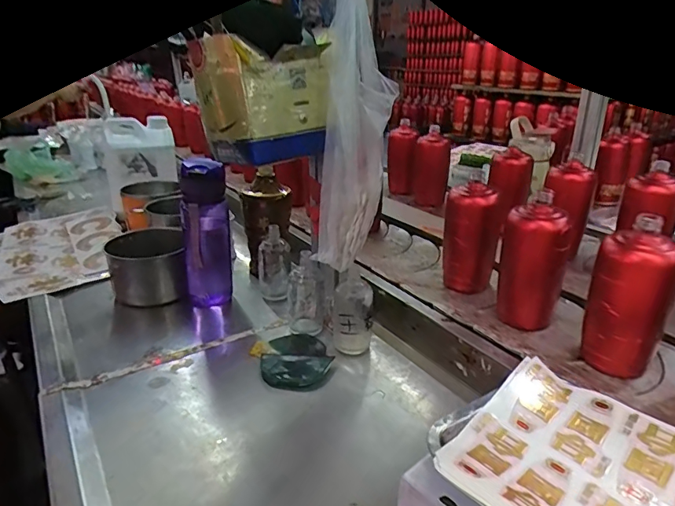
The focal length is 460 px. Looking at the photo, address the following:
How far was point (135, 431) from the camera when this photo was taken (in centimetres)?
49.3

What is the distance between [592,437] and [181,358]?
0.474 m

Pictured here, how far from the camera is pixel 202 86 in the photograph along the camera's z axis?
0.518 metres

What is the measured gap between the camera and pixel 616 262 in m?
0.509

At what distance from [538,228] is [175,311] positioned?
538 mm

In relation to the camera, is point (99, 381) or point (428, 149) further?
point (428, 149)

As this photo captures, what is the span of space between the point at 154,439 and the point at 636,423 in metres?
0.476

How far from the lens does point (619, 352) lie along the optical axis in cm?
53.4

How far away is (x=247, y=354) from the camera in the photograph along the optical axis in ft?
2.021

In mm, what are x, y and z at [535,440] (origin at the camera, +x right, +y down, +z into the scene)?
(181, 171, 421)

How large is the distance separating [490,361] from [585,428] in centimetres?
14.2

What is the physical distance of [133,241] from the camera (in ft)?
2.501

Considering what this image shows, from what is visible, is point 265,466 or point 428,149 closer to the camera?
point 265,466

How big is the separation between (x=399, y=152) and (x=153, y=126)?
0.582 metres

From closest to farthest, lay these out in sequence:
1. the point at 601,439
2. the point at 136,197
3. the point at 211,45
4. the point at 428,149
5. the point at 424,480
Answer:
the point at 424,480 → the point at 601,439 → the point at 211,45 → the point at 136,197 → the point at 428,149

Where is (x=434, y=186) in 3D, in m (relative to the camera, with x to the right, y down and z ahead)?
(0.232, -0.159, 1.105)

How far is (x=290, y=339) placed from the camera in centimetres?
64.3

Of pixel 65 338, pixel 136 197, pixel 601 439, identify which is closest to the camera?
pixel 601 439

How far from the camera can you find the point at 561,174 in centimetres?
79.6

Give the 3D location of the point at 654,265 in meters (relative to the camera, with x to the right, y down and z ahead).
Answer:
(0.342, 0.014, 0.496)

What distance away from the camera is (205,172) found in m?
0.645

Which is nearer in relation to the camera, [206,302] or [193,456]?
[193,456]

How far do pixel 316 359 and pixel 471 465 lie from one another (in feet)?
0.874
